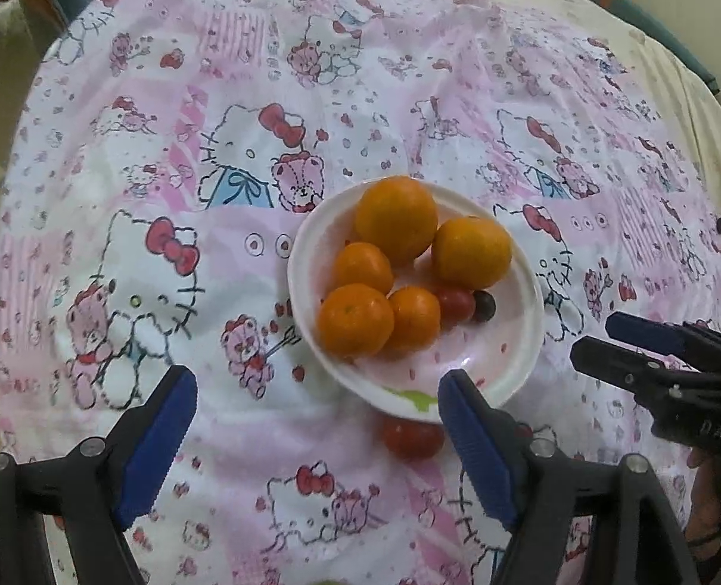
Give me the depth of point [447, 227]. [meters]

Close to 0.265 meters.

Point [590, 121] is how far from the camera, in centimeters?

Close to 40.1 centimeters.

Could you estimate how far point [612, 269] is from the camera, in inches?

Close to 13.0 inches.

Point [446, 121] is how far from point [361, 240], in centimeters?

20.0 centimeters

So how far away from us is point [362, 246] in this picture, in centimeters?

Its depth is about 24.3 centimeters.

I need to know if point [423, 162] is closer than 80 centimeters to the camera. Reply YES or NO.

YES

